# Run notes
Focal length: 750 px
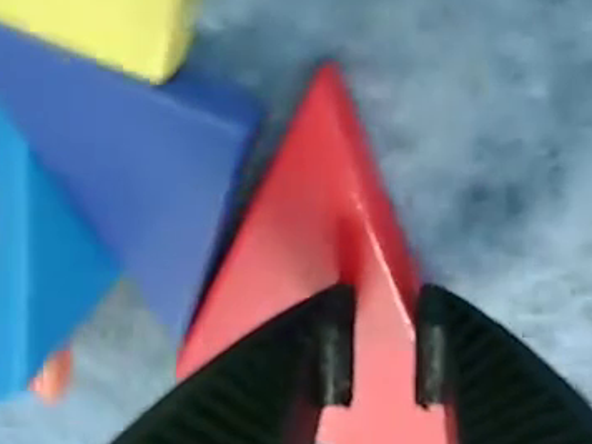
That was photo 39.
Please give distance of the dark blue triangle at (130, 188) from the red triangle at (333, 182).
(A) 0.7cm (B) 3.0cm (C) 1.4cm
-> B
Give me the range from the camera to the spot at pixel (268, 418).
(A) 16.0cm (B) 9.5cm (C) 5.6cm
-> B
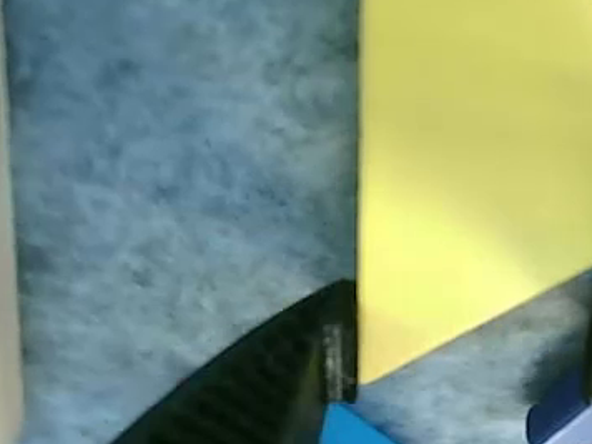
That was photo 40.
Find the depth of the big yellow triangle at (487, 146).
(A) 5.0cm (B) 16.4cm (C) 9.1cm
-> C
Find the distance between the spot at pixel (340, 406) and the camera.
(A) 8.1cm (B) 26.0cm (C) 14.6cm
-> C
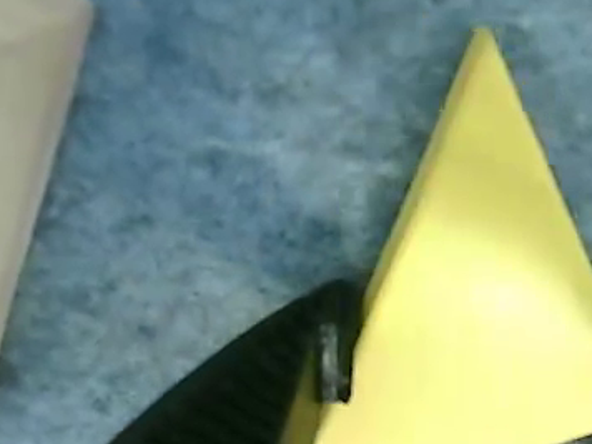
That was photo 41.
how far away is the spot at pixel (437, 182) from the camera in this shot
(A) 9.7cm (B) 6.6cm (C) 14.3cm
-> A
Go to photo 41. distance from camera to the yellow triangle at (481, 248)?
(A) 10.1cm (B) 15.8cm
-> A
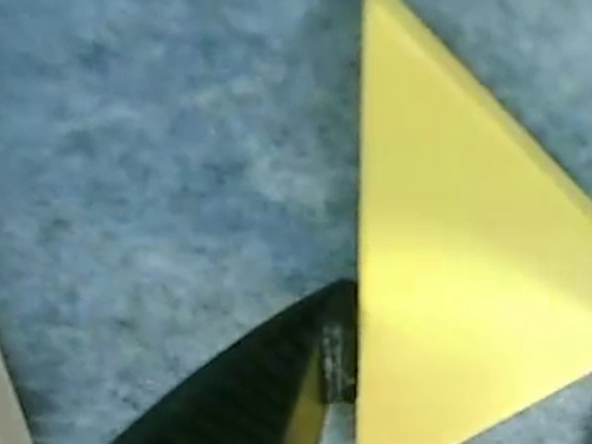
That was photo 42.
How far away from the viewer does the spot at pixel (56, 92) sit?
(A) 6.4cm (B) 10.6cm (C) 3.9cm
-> B
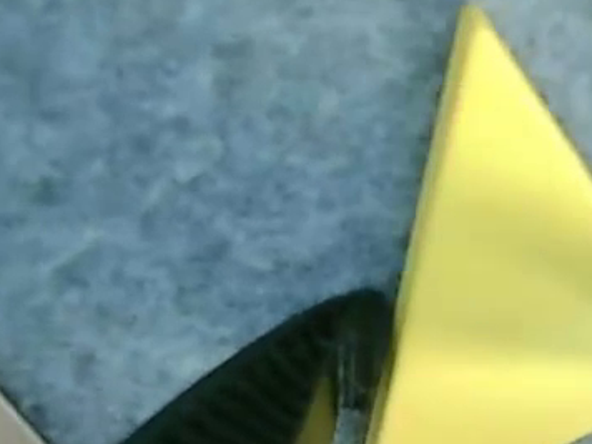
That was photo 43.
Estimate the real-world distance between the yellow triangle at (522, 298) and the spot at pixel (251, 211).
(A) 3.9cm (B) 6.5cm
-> A
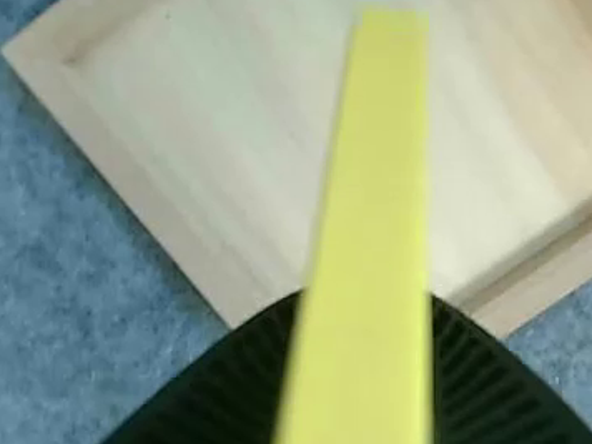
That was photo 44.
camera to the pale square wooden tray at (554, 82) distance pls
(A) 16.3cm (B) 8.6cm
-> A
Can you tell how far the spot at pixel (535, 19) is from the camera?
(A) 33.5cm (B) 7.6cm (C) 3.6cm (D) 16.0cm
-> D
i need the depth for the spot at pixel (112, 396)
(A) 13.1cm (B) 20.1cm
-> B
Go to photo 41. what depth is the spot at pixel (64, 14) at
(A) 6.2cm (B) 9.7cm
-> B
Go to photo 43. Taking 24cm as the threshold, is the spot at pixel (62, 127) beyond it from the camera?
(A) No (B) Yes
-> A
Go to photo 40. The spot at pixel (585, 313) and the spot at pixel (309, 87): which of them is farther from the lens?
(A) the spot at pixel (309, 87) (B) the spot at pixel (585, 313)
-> B
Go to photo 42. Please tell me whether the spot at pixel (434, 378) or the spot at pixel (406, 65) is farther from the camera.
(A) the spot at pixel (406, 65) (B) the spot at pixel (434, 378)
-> B
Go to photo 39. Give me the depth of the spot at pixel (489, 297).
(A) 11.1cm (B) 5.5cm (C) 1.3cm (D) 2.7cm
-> A
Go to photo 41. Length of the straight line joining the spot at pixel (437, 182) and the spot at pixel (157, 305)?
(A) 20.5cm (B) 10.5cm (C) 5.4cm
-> C
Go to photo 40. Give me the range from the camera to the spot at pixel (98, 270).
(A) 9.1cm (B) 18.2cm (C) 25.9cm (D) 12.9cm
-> D
